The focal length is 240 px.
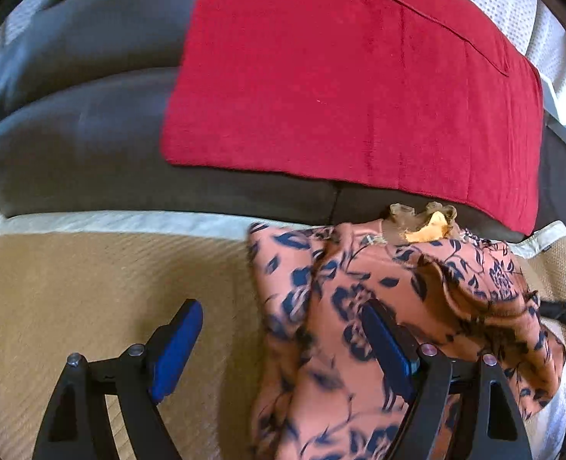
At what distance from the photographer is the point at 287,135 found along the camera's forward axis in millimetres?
243

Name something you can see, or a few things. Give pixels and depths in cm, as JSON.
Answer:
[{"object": "red cloth", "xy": [358, 82], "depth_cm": 23.6}, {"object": "woven mat", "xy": [89, 282], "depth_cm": 16.8}]

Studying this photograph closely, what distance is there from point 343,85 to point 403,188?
0.144 metres

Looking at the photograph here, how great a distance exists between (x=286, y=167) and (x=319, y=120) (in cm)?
6.6

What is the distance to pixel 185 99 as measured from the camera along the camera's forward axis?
8.92 inches

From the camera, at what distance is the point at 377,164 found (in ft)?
0.848

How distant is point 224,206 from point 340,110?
0.564 ft

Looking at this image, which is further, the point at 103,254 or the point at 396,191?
the point at 396,191

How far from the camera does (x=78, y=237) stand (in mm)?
200

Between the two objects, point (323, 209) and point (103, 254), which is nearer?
point (103, 254)

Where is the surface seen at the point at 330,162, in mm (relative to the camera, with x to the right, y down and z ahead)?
(53, -75, 253)

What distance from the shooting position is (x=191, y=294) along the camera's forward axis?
190 millimetres

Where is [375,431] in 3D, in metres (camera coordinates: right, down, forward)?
(0.065, 0.138, 0.110)

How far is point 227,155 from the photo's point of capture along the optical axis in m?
0.237

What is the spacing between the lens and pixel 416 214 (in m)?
0.278

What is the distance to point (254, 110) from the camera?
9.27 inches

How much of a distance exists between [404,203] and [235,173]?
0.683 feet
